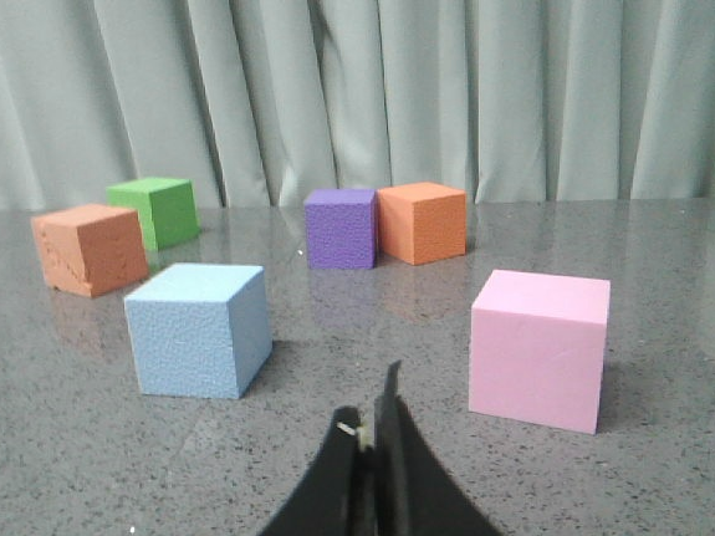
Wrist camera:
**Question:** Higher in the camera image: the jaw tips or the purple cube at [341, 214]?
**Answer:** the purple cube at [341, 214]

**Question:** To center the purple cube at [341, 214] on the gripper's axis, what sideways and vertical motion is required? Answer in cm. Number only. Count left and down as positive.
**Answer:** (2, 6)

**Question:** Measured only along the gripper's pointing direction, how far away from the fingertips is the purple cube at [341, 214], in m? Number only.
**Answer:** 0.42

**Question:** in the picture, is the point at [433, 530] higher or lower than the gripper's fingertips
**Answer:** lower

